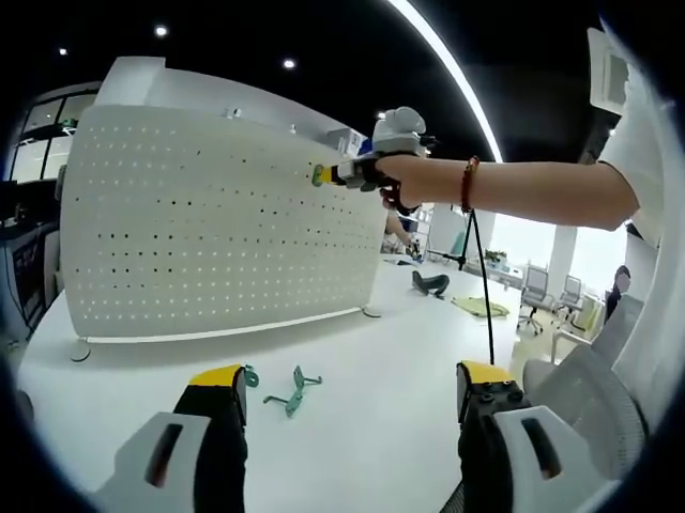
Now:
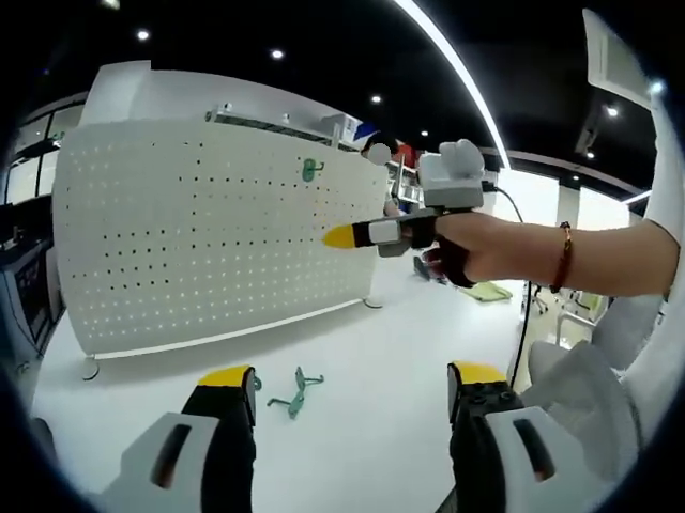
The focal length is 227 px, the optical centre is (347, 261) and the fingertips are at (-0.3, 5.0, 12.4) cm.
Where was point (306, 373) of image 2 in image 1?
[304, 373]
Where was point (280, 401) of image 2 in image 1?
[277, 399]
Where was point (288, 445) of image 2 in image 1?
[285, 443]
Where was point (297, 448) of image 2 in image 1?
[293, 447]
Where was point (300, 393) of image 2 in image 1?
[298, 392]
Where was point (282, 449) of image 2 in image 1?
[278, 447]
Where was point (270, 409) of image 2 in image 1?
[266, 407]
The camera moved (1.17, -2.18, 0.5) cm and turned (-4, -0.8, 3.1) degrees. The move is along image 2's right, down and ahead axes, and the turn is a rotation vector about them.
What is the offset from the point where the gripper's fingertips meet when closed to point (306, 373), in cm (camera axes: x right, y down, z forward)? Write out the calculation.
Same point in image 1: (304, 373)
Lens distortion: small
Without the rotation = (304, 373) rotated by (4, 0.8, -3.1) degrees = (314, 356)
Disparity in y = 356 - 373 = -17 px
Pixels from centre = 356 - 261 = 95 px
Depth = (focal length * move down - pixels from centre * move ahead) / disparity = (227 * (-2.18) - 95 * 0.5) / (-17) = (-494.86 - 47.5) / (-17) = -542.36 / (-17) = 31.9 cm
Right of the camera ~ -6.4 cm
Down from the camera ~ 17.5 cm
Offset = (right, down, depth) - fingertips = (-6.4, 17.5, 31.9) - (-0.3, 5.0, 12.4) = (-6.1, 12.5, 19.5) cm
Would the fingertips close on that exact spot? no
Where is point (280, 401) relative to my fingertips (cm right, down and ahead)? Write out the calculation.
Same point in image 1: (277, 399)
Lens distortion: too large to triangulate
Estimated depth ~ 25.3 cm
Right of the camera ~ -8.9 cm
Down from the camera ~ 18.8 cm
Offset = (right, down, depth) - fingertips = (-8.9, 18.8, 25.3) - (-0.3, 5.0, 12.4) = (-8.6, 13.8, 12.9) cm
Would the fingertips close on that exact spot? no
